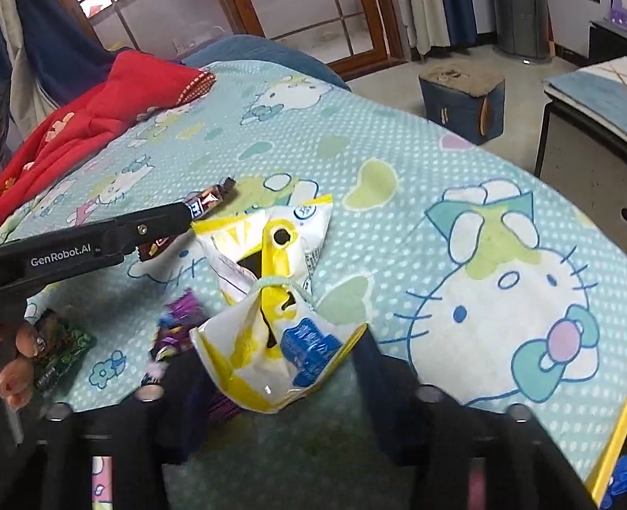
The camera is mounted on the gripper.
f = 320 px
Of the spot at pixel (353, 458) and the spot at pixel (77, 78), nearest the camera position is the spot at pixel (353, 458).
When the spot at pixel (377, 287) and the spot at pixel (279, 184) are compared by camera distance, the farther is the spot at pixel (279, 184).
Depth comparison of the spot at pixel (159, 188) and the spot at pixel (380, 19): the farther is the spot at pixel (380, 19).
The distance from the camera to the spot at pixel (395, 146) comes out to 0.20 m.
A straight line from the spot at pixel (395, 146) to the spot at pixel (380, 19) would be 1.97 m long.
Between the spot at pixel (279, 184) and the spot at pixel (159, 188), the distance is 0.12 m.
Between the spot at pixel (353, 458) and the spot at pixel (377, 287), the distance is 0.07 m.
